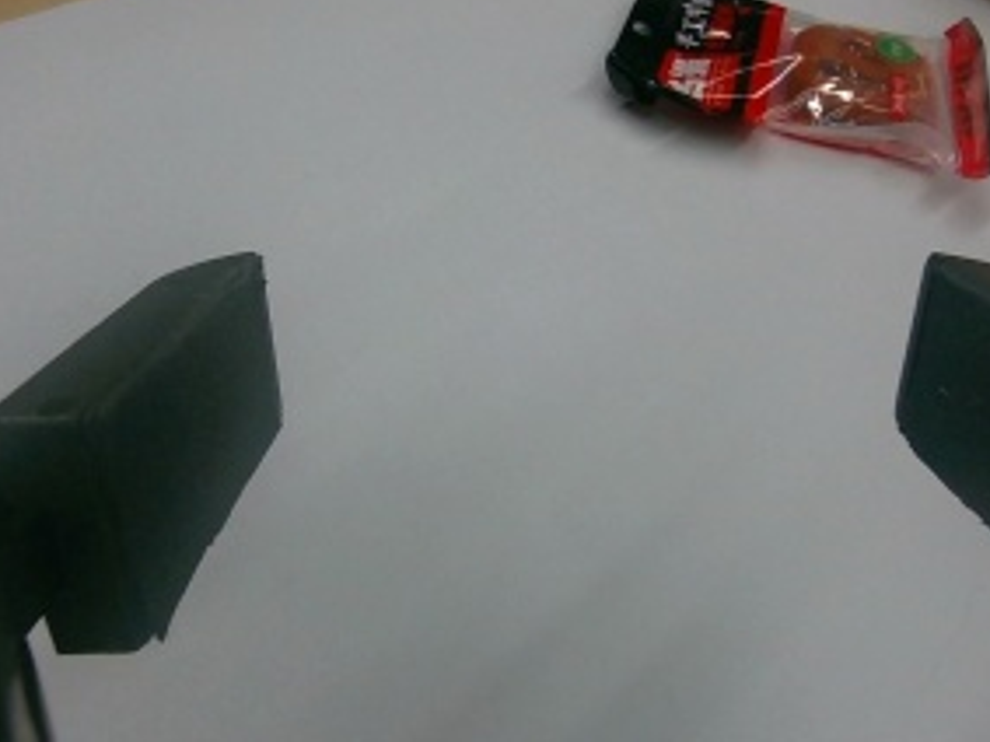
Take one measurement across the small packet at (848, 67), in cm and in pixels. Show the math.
True span ≈ 15.2 cm
Edges: (627, 17), (989, 100)
Apparent span = √((989 − 627)² + (100 − 17)²) = 371 px
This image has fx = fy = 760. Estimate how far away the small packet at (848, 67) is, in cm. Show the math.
Depth = focal length × true span / apparent span = 760 × 15.2 / 371 = 31.1 cm
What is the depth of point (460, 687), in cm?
17.1
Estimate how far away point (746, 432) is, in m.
0.219
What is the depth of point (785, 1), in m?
0.380
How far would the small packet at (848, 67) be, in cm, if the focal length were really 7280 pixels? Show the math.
Depth = focal length × true span / apparent span = 7280 × 15.2 / 371 = 298.3 cm
